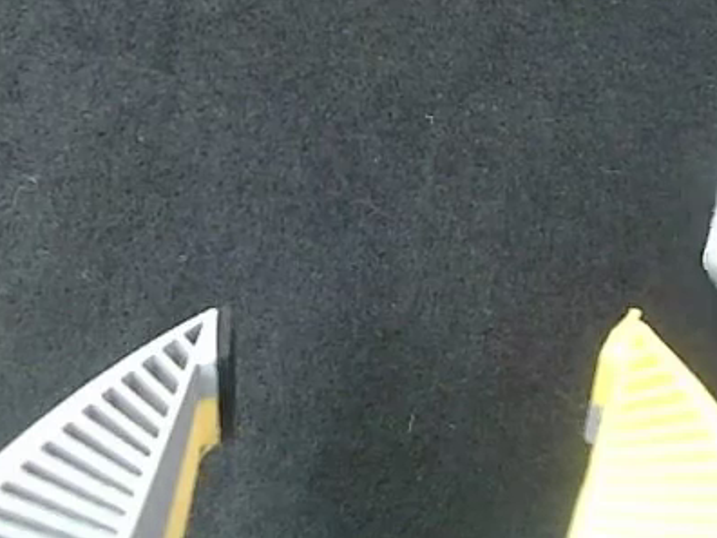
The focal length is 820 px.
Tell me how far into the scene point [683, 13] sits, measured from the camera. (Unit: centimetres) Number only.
25.1
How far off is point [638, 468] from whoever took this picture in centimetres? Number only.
10.1
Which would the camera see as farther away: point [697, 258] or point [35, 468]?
point [697, 258]
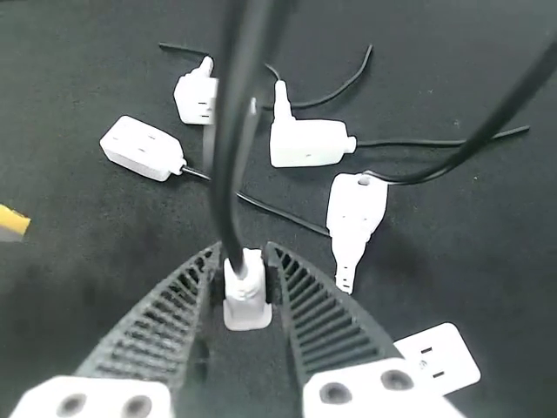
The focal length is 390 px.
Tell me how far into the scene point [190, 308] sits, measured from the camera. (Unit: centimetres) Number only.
10.1
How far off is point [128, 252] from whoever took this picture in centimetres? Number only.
23.6
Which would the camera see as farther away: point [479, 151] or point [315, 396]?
point [479, 151]
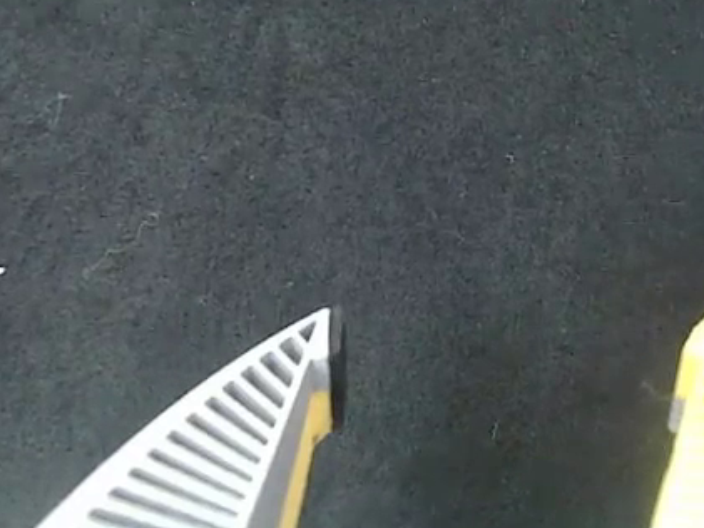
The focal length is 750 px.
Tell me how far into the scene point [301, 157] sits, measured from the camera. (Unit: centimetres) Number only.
22.7
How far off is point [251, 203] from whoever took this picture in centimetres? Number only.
22.1
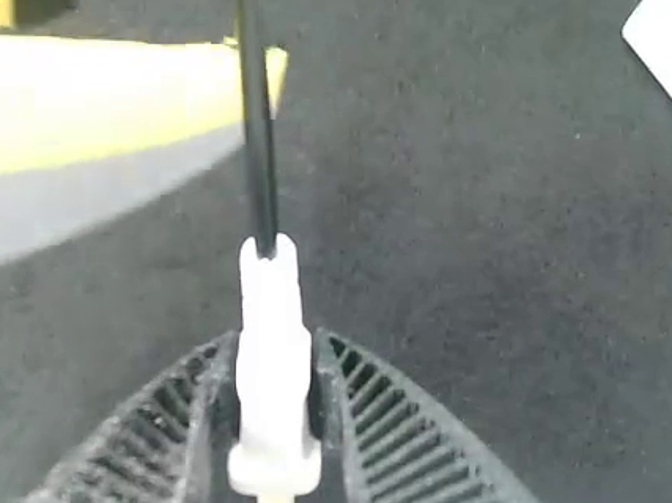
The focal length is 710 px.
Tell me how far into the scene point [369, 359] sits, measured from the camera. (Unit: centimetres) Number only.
12.3
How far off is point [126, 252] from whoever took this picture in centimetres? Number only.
21.9
